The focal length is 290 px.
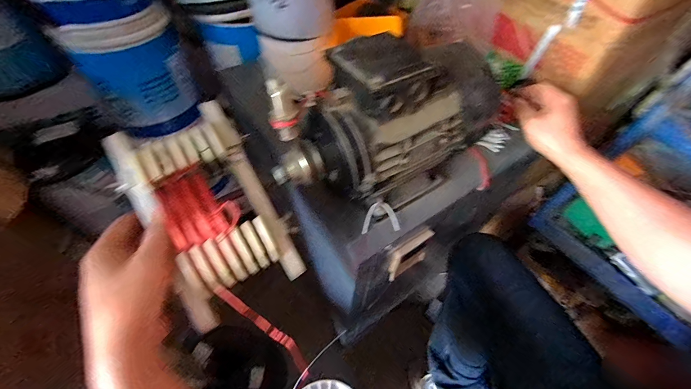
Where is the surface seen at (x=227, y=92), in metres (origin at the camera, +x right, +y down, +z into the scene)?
(-0.262, -0.225, 0.650)

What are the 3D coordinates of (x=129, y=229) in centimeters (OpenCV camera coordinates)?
(-19.0, 3.1, 25.7)

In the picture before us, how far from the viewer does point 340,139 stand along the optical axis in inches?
11.66

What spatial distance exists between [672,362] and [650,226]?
389mm

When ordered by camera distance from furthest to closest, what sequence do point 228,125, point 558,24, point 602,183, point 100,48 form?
1. point 100,48
2. point 558,24
3. point 602,183
4. point 228,125

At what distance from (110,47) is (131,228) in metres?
0.431

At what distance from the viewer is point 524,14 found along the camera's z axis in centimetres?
47.9

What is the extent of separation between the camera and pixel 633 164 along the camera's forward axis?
534 millimetres

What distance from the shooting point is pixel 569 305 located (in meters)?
0.669

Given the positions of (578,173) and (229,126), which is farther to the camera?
(578,173)

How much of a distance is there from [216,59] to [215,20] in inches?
2.88

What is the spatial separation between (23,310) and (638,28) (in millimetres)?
986

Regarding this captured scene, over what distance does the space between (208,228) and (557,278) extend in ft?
2.627

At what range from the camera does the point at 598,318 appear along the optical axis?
63.2 centimetres

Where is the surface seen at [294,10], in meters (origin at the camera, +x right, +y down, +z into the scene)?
(-0.071, -0.255, 0.407)

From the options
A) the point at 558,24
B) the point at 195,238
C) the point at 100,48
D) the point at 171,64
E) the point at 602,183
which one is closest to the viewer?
the point at 195,238

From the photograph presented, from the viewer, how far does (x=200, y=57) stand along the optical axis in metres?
0.595

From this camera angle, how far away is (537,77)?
511 mm

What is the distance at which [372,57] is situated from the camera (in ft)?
0.967

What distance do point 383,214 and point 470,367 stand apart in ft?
1.508

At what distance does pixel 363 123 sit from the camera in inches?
11.86

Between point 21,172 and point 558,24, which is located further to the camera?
point 21,172

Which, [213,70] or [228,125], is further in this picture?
[213,70]
